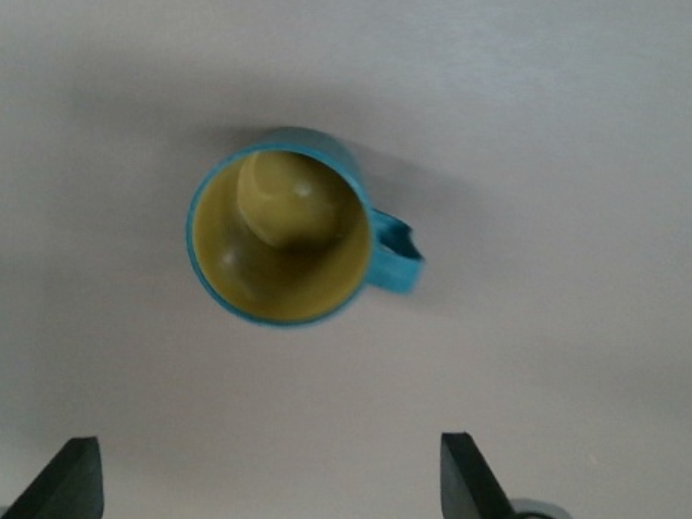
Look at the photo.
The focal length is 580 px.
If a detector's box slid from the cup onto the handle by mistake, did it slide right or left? right
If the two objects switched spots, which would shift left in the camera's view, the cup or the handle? the handle
